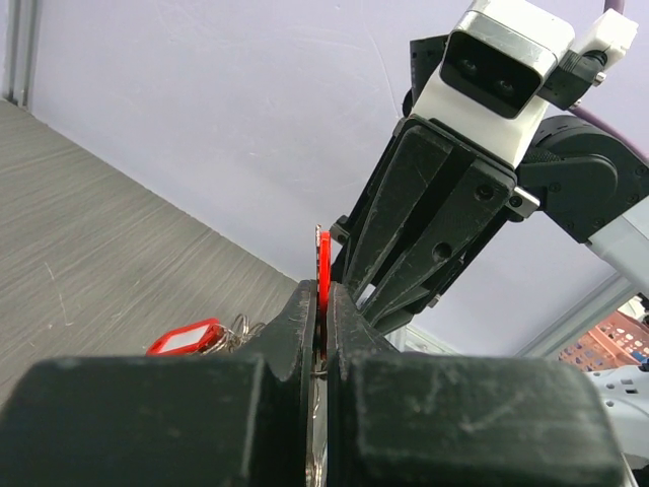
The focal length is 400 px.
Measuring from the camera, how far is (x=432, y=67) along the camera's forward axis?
0.814 feet

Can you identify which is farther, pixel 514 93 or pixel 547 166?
pixel 547 166

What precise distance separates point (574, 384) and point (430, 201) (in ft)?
0.546

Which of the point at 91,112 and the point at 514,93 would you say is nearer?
the point at 514,93

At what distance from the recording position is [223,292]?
577 mm

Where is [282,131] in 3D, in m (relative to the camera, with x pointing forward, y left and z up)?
(0.633, 0.067, 0.181)

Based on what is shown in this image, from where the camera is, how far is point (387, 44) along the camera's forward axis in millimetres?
544

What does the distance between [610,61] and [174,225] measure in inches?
23.41

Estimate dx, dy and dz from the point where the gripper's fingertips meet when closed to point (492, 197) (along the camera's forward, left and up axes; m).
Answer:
(0.027, -0.077, 0.038)

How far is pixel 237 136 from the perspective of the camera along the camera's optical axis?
0.654 metres

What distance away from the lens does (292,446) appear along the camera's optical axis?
0.208 feet

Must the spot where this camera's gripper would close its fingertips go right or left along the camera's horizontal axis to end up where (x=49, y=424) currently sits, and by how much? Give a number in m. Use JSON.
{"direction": "left", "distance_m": 0.020}

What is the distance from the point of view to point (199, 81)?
0.626 m

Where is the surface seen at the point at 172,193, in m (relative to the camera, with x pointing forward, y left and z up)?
(0.725, 0.278, 0.095)

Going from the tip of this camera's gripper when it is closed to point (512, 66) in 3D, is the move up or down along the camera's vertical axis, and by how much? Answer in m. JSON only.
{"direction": "up", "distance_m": 0.088}

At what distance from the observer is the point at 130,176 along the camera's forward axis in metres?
0.713

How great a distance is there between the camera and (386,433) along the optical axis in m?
0.031

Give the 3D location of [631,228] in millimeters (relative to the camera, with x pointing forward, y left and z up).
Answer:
(251, -196, 11)

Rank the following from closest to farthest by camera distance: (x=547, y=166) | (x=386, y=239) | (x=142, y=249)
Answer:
(x=386, y=239) → (x=547, y=166) → (x=142, y=249)

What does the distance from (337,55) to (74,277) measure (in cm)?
45.4

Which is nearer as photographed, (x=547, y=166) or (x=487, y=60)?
(x=487, y=60)

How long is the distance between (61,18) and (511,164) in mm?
747

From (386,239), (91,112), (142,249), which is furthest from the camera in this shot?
(91,112)

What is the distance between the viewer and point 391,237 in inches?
7.44

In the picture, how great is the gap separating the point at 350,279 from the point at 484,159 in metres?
0.083

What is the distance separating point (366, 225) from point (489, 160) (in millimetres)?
64

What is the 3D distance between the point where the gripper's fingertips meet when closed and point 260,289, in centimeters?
48.5
